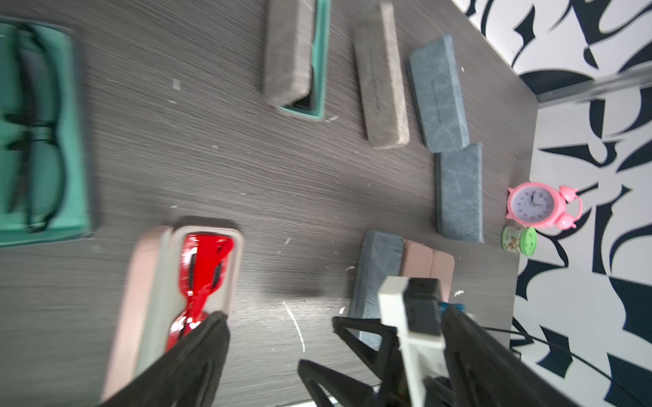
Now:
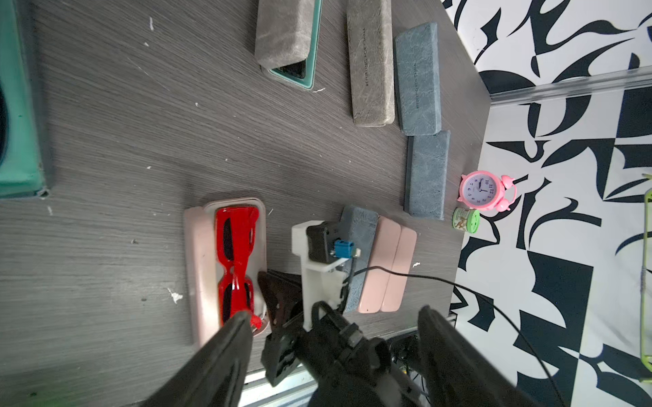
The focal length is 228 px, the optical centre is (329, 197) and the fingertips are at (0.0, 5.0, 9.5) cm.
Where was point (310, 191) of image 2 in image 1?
[328, 218]
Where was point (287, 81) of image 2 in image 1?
[297, 115]
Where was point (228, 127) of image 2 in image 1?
[244, 164]
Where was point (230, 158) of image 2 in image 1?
[246, 192]
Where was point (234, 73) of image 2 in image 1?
[248, 114]
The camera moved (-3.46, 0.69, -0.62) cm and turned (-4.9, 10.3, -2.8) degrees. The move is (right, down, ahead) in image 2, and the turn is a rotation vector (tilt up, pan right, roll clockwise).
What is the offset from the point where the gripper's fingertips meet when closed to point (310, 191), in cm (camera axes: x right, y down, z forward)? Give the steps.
Same point in image 1: (328, 218)
Lens distortion: small
With the camera's turn undone = (328, 218) rotated by (4.9, -10.3, 2.8) degrees = (286, 198)
Shift in x = 286 - 310 = -24 px
Pixels from centre = 286 - 329 = -43 px
Depth = (focal length * move right - pixels from centre * move ahead) / shift = (228 * (-3.46) - (-43) * (-0.62)) / (-24) = (-788.88 - 26.66) / (-24) = -815.54 / (-24) = 34.0 cm
Right of the camera = (x - centre x) * depth / focal length = (310 - 329) * 34.0 / 228 = -2.8 cm
Down from the camera = (y - centre y) * depth / focal length = (191 - 197) * 34.0 / 228 = -0.9 cm
Offset = (right, down, depth) - fingertips = (-2.8, -0.9, 34.0) - (0.0, 5.0, 9.5) = (-2.8, -5.9, 24.5) cm
Between the fingers? no
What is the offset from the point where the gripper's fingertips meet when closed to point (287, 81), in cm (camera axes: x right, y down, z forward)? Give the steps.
Same point in image 1: (297, 115)
Lens distortion: small
With the camera's turn undone = (297, 115) rotated by (4.9, -10.3, 2.8) degrees = (257, 85)
Shift in x = 257 - 287 = -30 px
Pixels from centre = 257 - 329 = -72 px
Depth = (focal length * move right - pixels from centre * move ahead) / shift = (228 * (-3.46) - (-72) * (-0.62)) / (-30) = (-788.88 - 44.64) / (-30) = -833.52 / (-30) = 27.8 cm
Right of the camera ≈ -5.2 cm
Down from the camera ≈ -13.2 cm
Offset = (right, down, depth) - fingertips = (-5.2, -13.2, 27.8) - (0.0, 5.0, 9.5) = (-5.2, -18.2, 18.3) cm
Between the fingers? no
